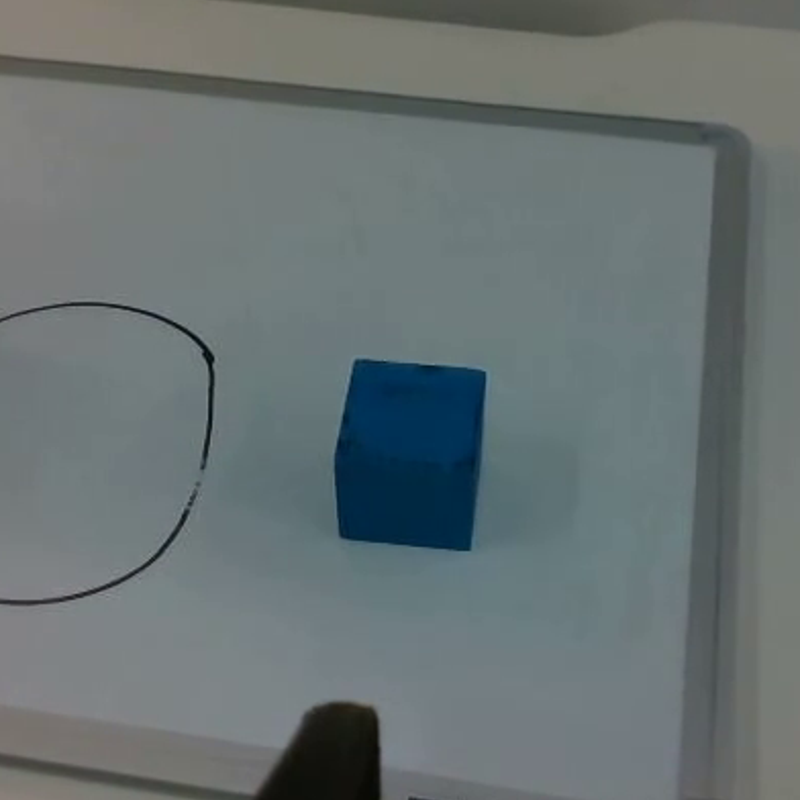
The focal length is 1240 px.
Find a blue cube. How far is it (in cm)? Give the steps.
Position in the image: (415, 419)
Endpoints: (399, 544), (416, 365)
Size in pixels = sqrt((416 - 399)^2 + (544 - 365)^2) = 180 px
Real size: about 6.8 cm
Depth = focal length * real size / size in pixels = 1240 * 6.8 / 180 = 46.8 cm
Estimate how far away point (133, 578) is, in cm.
46.3
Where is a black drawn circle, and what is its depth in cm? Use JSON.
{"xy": [111, 307], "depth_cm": 56.1}
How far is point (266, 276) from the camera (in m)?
0.573
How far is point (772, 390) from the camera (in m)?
0.528
